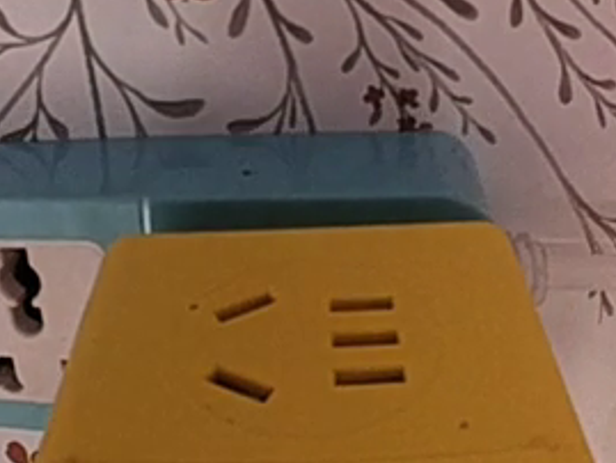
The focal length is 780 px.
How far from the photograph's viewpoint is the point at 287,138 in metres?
0.145

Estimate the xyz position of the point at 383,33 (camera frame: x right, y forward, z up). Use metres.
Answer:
(0.014, 0.138, 0.036)

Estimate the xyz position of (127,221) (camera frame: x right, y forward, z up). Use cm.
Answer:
(-2.8, 12.1, 0.1)

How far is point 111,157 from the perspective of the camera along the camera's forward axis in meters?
0.139

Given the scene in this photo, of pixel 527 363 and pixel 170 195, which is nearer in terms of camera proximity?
pixel 527 363

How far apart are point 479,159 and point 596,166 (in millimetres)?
24

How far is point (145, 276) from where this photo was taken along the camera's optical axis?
10.1cm

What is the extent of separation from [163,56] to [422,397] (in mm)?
88

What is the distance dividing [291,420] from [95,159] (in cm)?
7.8

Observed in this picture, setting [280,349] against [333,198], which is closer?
[280,349]

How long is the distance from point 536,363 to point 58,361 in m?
0.087

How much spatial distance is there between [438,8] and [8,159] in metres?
0.086

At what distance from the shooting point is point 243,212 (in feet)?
0.394

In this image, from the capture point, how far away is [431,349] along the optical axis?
88 millimetres

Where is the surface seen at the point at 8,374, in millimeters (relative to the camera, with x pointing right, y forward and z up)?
(-57, 141, -28)

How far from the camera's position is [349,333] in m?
0.091

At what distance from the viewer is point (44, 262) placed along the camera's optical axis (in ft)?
0.417

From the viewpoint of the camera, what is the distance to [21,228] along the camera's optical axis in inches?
4.92

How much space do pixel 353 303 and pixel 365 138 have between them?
0.054m

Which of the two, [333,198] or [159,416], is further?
[333,198]

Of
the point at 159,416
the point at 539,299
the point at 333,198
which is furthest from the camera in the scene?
the point at 539,299

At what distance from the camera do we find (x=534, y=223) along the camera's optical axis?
0.152 m

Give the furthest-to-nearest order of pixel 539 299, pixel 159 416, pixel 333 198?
pixel 539 299
pixel 333 198
pixel 159 416
